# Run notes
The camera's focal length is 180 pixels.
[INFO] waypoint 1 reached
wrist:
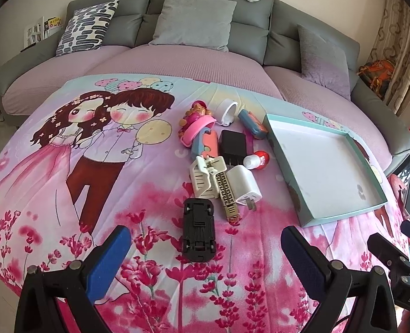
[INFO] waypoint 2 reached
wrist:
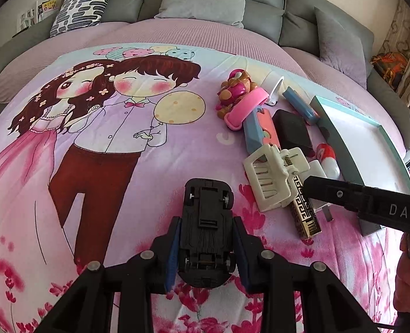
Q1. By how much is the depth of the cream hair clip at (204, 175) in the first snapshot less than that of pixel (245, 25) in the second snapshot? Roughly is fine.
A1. 46 centimeters

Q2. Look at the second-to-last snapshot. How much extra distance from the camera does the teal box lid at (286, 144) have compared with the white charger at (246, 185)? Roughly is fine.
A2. Roughly 12 centimeters

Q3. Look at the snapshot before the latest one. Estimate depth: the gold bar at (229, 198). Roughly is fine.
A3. Roughly 21 centimeters

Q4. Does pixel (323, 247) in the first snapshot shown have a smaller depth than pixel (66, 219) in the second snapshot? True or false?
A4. False

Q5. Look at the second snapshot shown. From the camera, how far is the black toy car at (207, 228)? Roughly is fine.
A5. Roughly 11 centimeters

